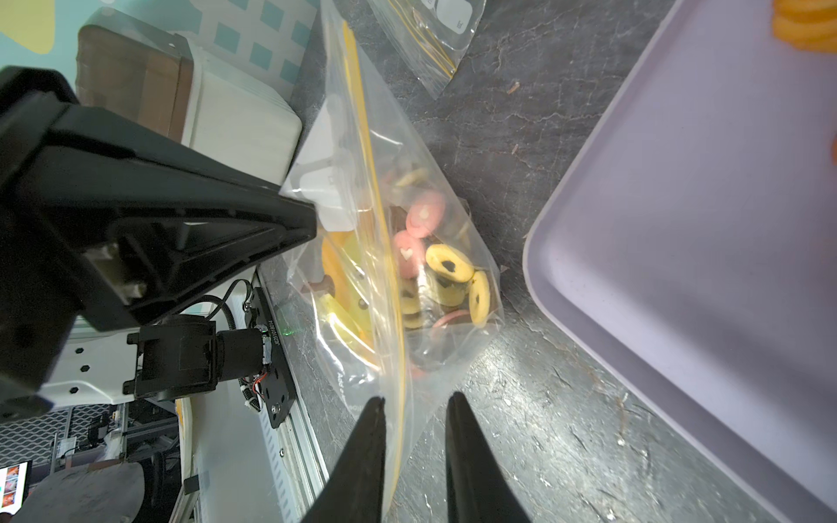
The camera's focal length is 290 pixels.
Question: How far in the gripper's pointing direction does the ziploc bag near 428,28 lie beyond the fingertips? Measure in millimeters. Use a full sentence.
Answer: The approach depth from the fingertips to the ziploc bag near 428,28 is about 220 millimeters.

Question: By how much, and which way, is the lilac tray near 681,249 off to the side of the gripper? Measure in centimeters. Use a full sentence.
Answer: The left/right gap between the gripper fingers and the lilac tray near 681,249 measures 11.9 centimeters right.

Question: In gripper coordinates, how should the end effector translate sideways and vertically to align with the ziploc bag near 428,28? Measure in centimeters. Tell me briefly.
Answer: Shift 1.1 centimeters right and 13.3 centimeters up.

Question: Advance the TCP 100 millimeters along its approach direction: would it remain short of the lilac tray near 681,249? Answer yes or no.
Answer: No.

